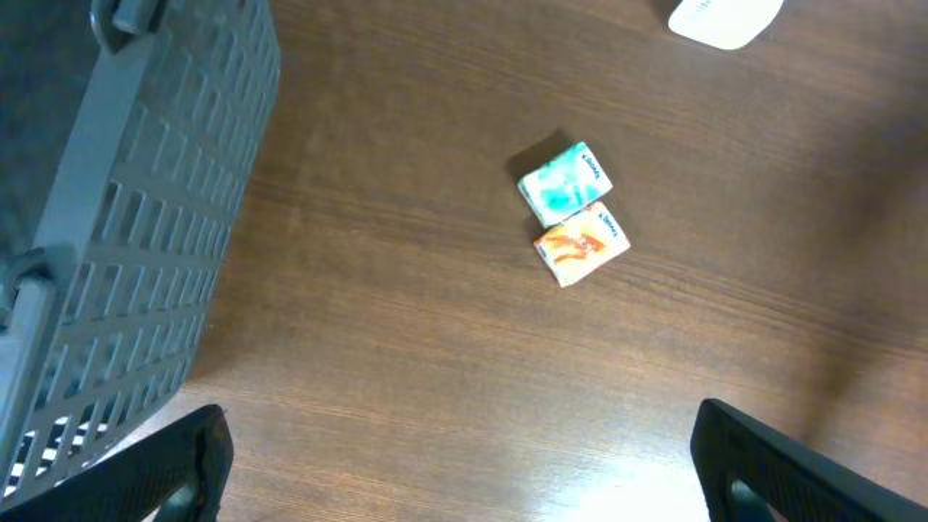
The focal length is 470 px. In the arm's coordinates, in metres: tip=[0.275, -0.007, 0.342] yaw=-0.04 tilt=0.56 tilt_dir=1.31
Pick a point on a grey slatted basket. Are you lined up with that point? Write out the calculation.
Grey slatted basket: pixel (134, 231)
Where the gripper would land: (413, 329)
Gap right in the picture ≈ -0.148 m
Gap up in the picture ≈ 0.059 m
Picture right, in the arm's axes = (cos(yaw), sin(yaw)) = (cos(-0.04), sin(-0.04)) = (0.999, -0.040)
Picture up, in the arm's axes = (-sin(yaw), cos(yaw)) = (0.040, 0.999)
Move = gap right * picture right + gap up * picture up = -0.148 * (0.999, -0.040) + 0.059 * (0.040, 0.999) = (-0.145, 0.065) m
Target = tip + move = (0.275, -0.007) + (-0.145, 0.065) = (0.130, 0.058) m
Length of the move = sqrt((-0.145)^2 + 0.065^2) = 0.159 m
Lined up (within 0.02 m)? 0.159 >= 0.02, so no
